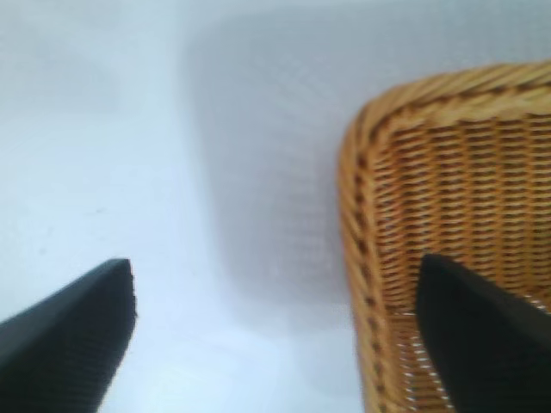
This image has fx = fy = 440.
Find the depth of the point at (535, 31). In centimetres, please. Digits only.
27.3
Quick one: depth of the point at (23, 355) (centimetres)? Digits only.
7.3
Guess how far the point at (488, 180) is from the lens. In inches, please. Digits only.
10.9
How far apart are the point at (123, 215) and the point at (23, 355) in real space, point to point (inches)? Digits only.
7.7
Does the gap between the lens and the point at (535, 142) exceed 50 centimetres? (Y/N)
N
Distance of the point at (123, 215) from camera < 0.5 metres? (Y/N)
Y
